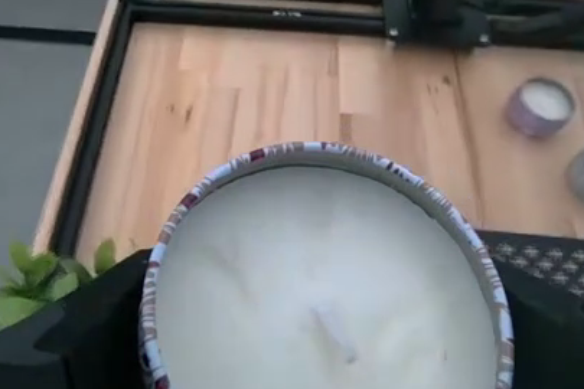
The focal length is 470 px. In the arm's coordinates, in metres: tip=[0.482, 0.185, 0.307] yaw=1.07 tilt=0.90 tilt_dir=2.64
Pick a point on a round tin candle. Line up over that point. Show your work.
Round tin candle: at (323, 300)
Where the gripper would land: (309, 266)
Offset right in the image ≈ 0.000 m
Offset up in the image ≈ -0.015 m
Image right, in the arm's axes = (cos(yaw), sin(yaw)) = (cos(1.07), sin(1.07)) = (0.480, 0.877)
Image up, in the arm's axes = (-sin(yaw), cos(yaw)) = (-0.877, 0.480)
Move = offset right · image right + offset up · image up = 0.000 · (0.480, 0.877) + (-0.015) · (-0.877, 0.480) = (0.013, -0.007) m
Target = tip + move = (0.482, 0.185) + (0.013, -0.007) = (0.495, 0.178) m
Distance to move = √(0.013² + (-0.007)²) = 0.015 m
Lined up before the move (within 0.02 m)? 0.015 < 0.02, so yes
